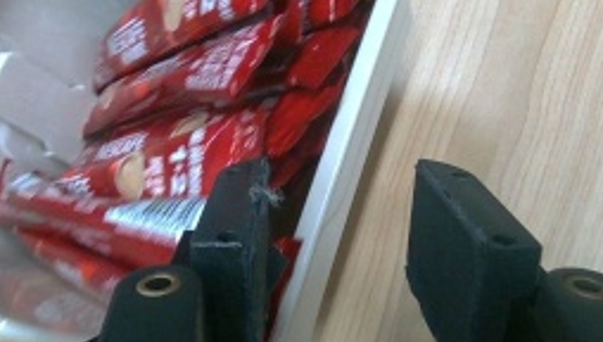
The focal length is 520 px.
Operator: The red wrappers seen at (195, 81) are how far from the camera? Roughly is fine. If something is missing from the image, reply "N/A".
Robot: By my estimate, the red wrappers seen at (195, 81) are 142mm from the camera.
